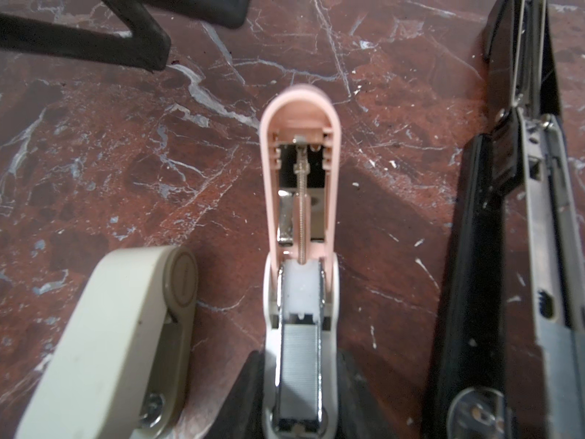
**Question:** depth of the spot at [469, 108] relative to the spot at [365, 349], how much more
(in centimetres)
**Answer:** approximately 5.5 cm

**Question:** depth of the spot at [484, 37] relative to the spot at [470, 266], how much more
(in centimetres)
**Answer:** approximately 7.9 cm

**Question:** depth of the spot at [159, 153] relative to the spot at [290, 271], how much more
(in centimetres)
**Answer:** approximately 6.1 cm

